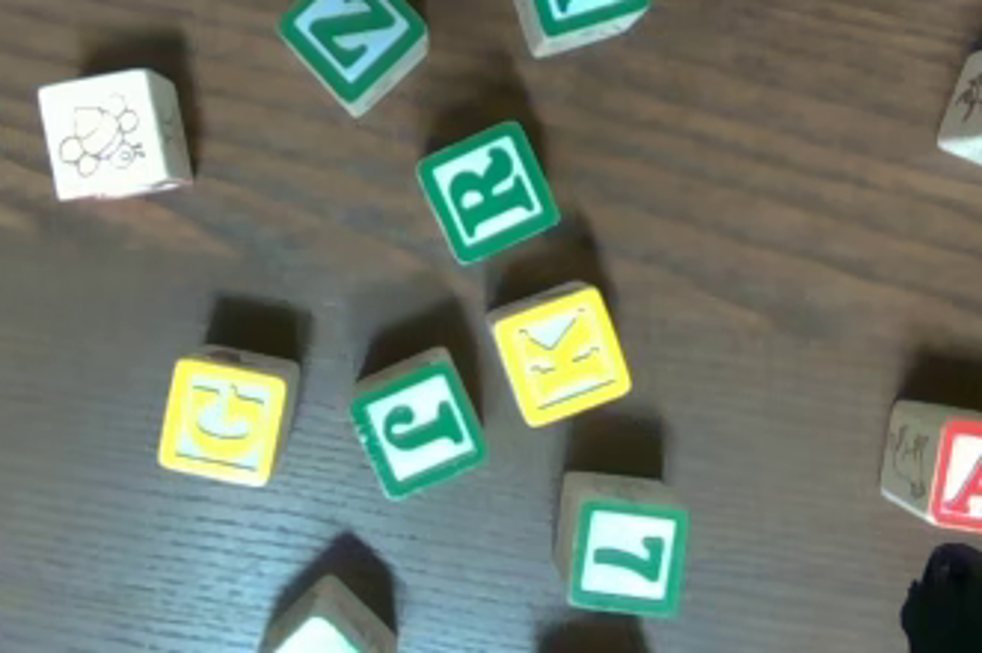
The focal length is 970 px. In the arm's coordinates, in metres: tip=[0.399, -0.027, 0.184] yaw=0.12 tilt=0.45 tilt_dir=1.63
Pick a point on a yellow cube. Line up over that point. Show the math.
Yellow cube: at (553, 330)
Where the gripper would land: (414, 385)
Gap right in the picture: about 0.037 m
Gap up in the picture: about 0.015 m
Picture right, in the arm's axes = (cos(yaw), sin(yaw)) = (cos(0.12), sin(0.12)) = (0.993, 0.120)
Picture up, in the arm's axes = (-sin(yaw), cos(yaw)) = (-0.120, 0.993)
Move = gap right * picture right + gap up * picture up = 0.037 * (0.993, 0.120) + 0.015 * (-0.120, 0.993) = (0.035, 0.019) m
New position = tip + move = (0.399, -0.027) + (0.035, 0.019) = (0.434, -0.008) m
Length of the move = sqrt(0.035^2 + 0.019^2) = 0.040 m
Lined up before moving (within 0.02 m)? 0.040 >= 0.02, so no
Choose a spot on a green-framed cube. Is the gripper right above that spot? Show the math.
Green-framed cube: at (354, 34)
Where the gripper would land: (414, 385)
Gap right in the picture: about -0.016 m
Gap up in the picture: about 0.092 m
Picture right, in the arm's axes = (cos(yaw), sin(yaw)) = (cos(0.12), sin(0.12)) = (0.993, 0.120)
Picture up, in the arm's axes = (-sin(yaw), cos(yaw)) = (-0.120, 0.993)
Move = gap right * picture right + gap up * picture up = -0.016 * (0.993, 0.120) + 0.092 * (-0.120, 0.993) = (-0.027, 0.089) m
New position = tip + move = (0.399, -0.027) + (-0.027, 0.089) = (0.372, 0.062) m
Length of the move = sqrt((-0.027)^2 + 0.089^2) = 0.093 m
Lined up (within 0.02 m)? 0.093 >= 0.02, so no
